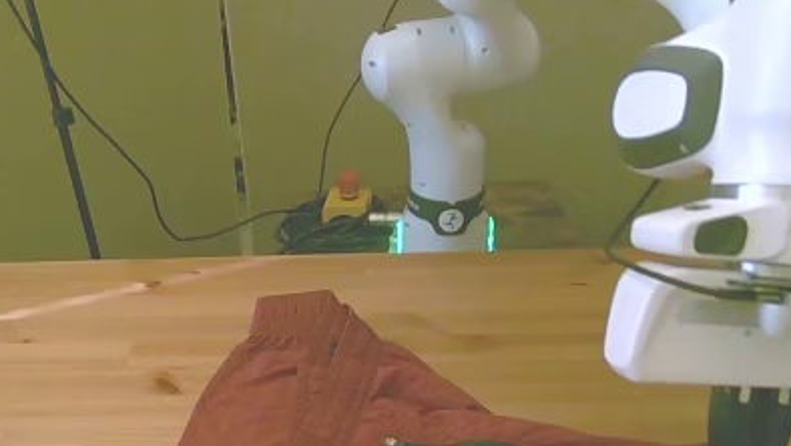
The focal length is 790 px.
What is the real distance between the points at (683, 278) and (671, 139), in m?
0.10
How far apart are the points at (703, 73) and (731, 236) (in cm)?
10.9
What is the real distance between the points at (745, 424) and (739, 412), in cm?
0.9
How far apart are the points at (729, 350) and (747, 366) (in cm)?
1.6
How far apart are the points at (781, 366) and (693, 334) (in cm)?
6.2
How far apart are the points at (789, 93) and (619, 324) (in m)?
0.16
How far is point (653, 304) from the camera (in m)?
0.47
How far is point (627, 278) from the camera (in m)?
0.50
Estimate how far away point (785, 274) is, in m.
0.47
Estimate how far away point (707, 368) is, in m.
0.49
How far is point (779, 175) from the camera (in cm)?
45.7
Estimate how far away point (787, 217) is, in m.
0.45
